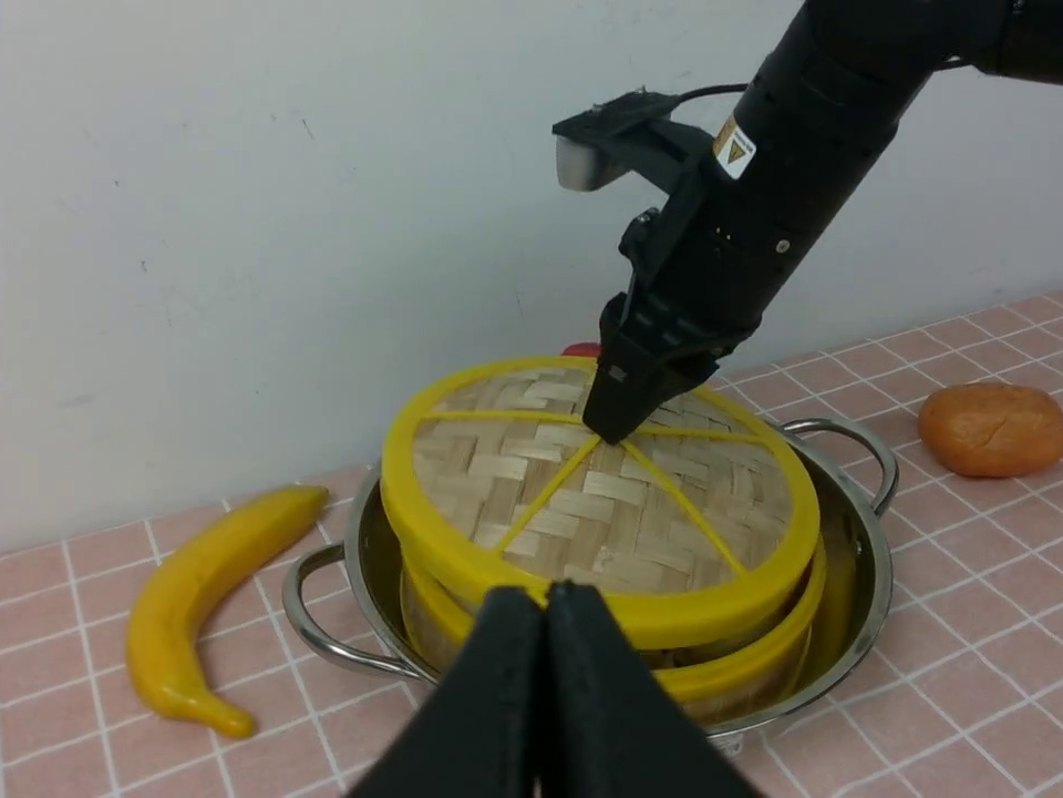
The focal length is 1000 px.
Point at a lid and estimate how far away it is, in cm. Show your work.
Location: (667, 517)
Edge pixels: (385, 447), (813, 552)
Size in pixels = sqrt((813 - 385)**2 + (552 - 447)**2) = 441 px
Physical size ~ 20.7 cm
Depth = focal length * physical size / size in pixels = 1000 * 20.7 / 441 = 46.9 cm
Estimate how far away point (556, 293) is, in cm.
66.7
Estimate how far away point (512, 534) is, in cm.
45.3
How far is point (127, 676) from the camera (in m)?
0.513
